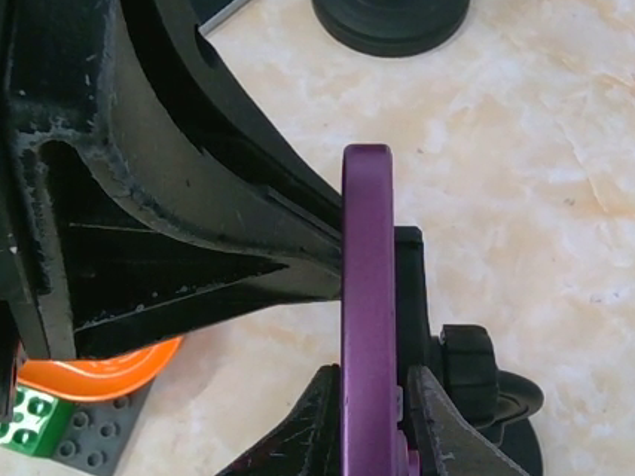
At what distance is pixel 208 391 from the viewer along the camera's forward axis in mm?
370

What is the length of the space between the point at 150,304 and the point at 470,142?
0.313 m

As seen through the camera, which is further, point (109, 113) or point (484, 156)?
point (484, 156)

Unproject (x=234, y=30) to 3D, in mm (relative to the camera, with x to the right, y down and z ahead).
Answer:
(-55, -141, 463)

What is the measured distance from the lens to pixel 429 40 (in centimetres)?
43.9

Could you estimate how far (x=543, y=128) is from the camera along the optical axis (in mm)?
417

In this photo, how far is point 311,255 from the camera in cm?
14.8

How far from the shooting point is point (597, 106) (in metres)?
0.421

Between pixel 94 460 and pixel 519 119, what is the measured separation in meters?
0.329

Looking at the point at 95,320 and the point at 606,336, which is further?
the point at 606,336

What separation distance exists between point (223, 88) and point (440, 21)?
1.123 ft

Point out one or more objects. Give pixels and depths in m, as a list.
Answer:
- slim purple-edged phone [369,255]: 0.092 m

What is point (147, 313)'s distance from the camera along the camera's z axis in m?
0.153

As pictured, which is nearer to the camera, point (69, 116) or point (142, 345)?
point (69, 116)

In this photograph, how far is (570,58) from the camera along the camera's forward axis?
436mm

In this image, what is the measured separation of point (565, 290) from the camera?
374 millimetres

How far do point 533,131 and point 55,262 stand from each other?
37.0cm

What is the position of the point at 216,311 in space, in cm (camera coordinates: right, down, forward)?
(-2.5, 1.9, 16.7)
